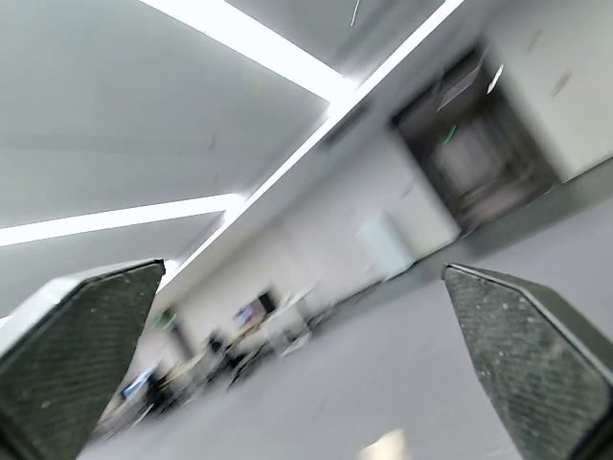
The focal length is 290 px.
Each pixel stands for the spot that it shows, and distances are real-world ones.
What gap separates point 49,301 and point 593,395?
10.3 centimetres

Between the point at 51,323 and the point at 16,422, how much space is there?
17mm

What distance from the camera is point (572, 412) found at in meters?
0.052

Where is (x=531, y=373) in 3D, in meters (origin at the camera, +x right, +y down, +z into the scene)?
(0.046, 0.025, 0.059)

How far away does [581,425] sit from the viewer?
0.051 m

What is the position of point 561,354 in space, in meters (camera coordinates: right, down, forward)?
(0.047, 0.020, 0.053)

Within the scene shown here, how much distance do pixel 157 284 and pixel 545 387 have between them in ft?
0.320

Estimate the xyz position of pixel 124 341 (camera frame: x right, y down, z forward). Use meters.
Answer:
(-0.045, 0.024, 0.073)

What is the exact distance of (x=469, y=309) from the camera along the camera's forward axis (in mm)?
83

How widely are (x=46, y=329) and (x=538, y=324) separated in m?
0.095

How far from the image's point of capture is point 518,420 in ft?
0.205

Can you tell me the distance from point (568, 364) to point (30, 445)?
0.098 meters

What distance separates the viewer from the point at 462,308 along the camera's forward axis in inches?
3.42

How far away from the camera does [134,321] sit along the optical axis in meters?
0.077

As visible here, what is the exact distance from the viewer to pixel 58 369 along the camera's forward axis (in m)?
0.056

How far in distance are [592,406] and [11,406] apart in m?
0.099

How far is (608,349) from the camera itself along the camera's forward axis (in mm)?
51

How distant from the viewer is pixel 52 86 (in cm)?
153.2
